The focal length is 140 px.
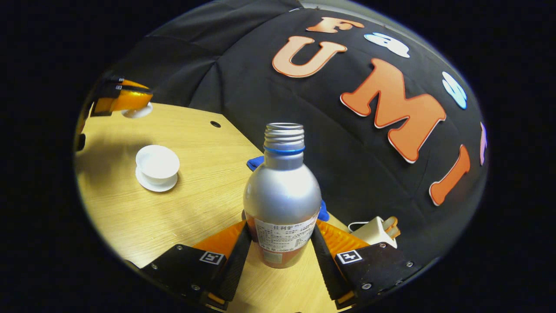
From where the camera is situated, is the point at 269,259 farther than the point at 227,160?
No

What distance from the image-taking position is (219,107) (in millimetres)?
680

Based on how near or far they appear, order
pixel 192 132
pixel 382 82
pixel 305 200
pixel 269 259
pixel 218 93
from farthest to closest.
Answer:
1. pixel 218 93
2. pixel 192 132
3. pixel 382 82
4. pixel 269 259
5. pixel 305 200

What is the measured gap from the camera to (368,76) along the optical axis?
0.297 metres

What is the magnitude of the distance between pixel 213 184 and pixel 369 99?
51.2cm

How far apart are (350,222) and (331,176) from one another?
0.756 feet

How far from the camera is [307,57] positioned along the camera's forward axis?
1.302 ft

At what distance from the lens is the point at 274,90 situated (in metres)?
0.497

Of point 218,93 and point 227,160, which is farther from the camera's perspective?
point 218,93

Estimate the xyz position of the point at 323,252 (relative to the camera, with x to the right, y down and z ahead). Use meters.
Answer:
(0.034, 0.079, 0.080)

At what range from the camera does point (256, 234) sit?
0.099m

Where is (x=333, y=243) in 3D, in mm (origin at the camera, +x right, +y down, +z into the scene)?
(43, 75, 87)

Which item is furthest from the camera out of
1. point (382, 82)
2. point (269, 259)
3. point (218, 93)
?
point (218, 93)

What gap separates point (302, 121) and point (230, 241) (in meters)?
0.463

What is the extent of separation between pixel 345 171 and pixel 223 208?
0.377m

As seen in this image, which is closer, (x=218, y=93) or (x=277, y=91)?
(x=277, y=91)

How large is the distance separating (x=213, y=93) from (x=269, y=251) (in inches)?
33.71

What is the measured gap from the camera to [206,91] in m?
0.669

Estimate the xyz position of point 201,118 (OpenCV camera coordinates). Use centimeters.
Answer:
(-35.8, -22.1, 54.5)

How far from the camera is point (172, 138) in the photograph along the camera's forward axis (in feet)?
1.078

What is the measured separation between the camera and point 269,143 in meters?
0.084

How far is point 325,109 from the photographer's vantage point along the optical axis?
1.357ft

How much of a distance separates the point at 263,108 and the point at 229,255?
57.3cm
